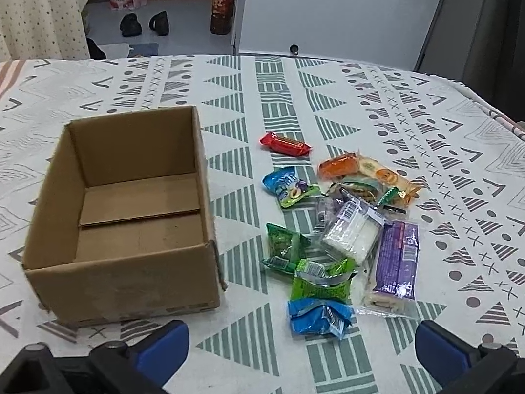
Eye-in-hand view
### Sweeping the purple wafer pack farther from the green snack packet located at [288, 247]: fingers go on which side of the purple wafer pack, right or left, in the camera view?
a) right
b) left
b

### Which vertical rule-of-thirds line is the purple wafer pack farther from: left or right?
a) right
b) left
b

